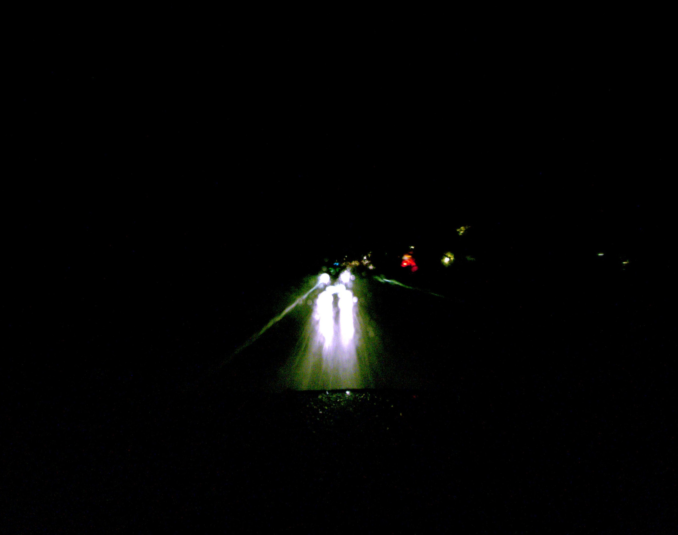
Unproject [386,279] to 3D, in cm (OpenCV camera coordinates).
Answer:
(463, 94, 2398)

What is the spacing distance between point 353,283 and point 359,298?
1018 centimetres

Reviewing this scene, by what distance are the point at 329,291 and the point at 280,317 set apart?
337 inches

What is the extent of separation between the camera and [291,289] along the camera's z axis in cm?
1512

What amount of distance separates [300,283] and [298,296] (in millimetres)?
6866

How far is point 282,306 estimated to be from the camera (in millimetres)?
9782

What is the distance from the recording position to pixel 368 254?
5872 centimetres

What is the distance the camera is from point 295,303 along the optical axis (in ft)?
34.7

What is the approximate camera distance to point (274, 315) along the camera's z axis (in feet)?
24.8

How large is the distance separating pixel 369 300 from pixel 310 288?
7109mm

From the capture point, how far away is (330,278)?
1627cm

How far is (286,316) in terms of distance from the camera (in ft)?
27.5

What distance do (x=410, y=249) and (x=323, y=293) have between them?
7.67m

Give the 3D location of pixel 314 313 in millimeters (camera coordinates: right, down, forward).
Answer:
(-947, 1581, 8766)

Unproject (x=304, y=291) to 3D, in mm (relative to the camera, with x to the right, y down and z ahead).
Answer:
(-2312, 1388, 15445)

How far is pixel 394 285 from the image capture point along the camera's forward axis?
18.6m

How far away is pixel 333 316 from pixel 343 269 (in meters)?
11.2

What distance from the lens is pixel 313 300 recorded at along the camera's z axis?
1232cm
